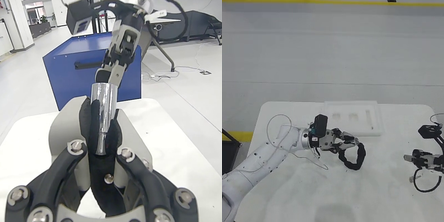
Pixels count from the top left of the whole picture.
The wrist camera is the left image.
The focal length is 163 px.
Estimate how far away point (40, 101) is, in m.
2.213
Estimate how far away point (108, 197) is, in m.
0.107
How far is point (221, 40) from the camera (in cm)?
388.3
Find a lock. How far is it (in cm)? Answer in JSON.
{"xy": [103, 99], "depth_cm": 12.3}
